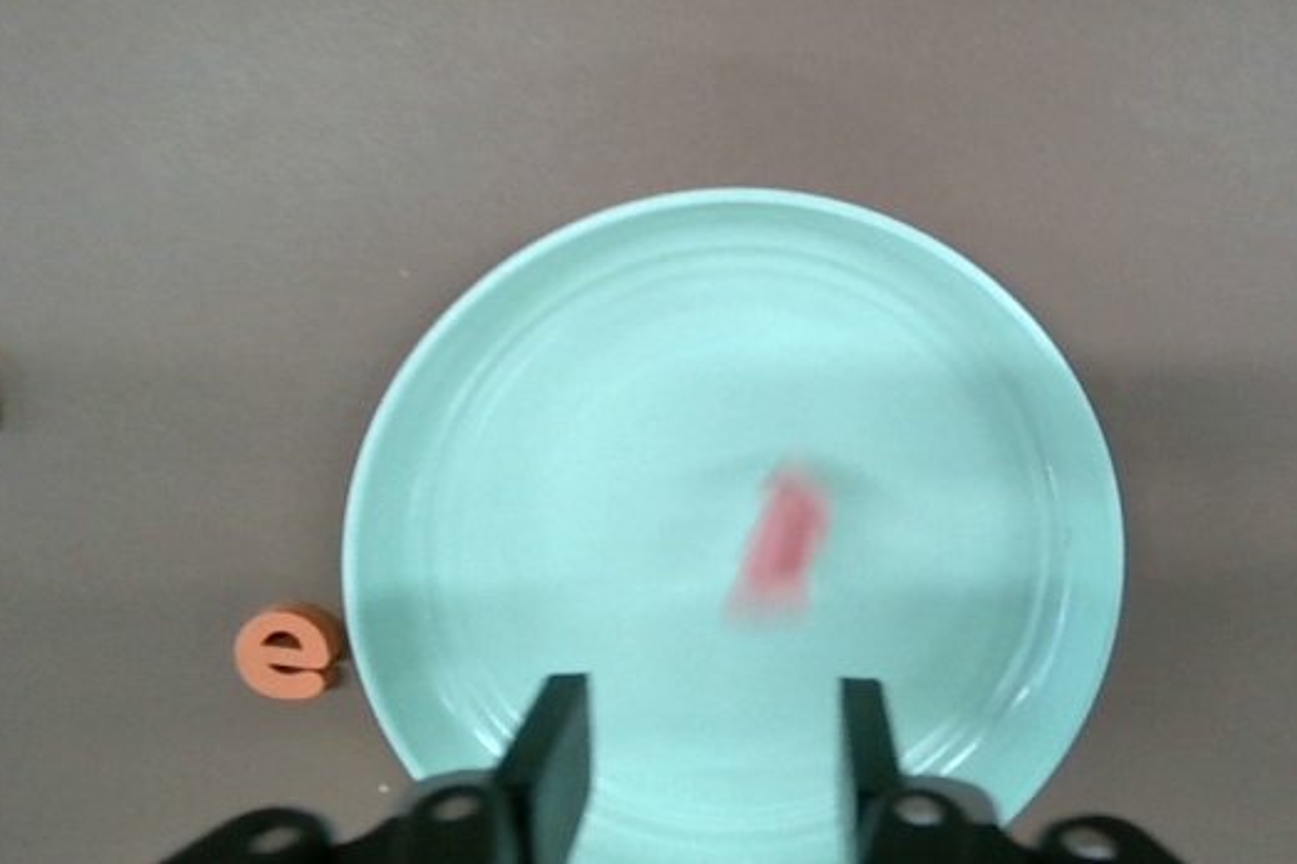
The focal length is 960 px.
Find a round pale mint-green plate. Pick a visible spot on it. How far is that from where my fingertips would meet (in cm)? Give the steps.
Where the fingertips would meet: pixel (718, 734), depth ~ 16.4 cm
Round pale mint-green plate: pixel (580, 436), depth ~ 25.7 cm
Forward = object depth - fingertip depth = 25.7 - 16.4 = 9.3 cm
Right of the fingertips ~ -4.3 cm
Down from the fingertips ~ -4.6 cm
Straight-line distance = sqrt(forward**2 + right**2 + down**2) = sqrt(9.3**2 + (-4.3)**2 + (-4.6)**2) = 11.2 cm
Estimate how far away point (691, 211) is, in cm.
23.0
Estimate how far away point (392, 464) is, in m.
0.238
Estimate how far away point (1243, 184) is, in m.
0.261
